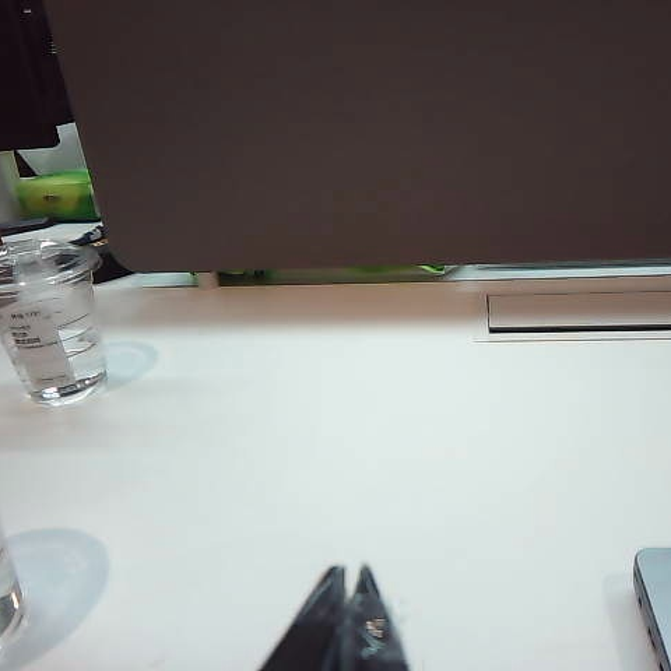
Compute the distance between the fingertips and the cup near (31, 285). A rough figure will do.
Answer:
0.44 m
